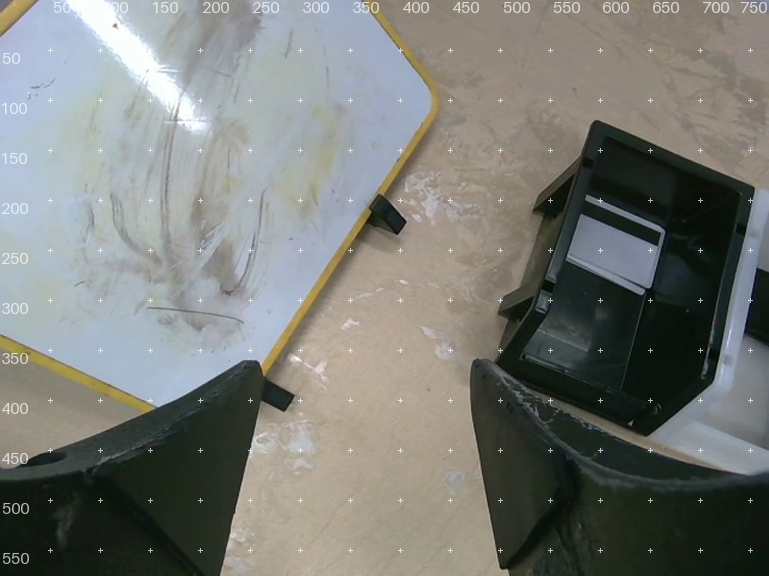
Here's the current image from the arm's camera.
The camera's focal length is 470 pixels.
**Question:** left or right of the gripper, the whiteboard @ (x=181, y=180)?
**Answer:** left

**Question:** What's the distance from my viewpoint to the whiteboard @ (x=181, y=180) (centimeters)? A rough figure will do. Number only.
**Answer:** 26

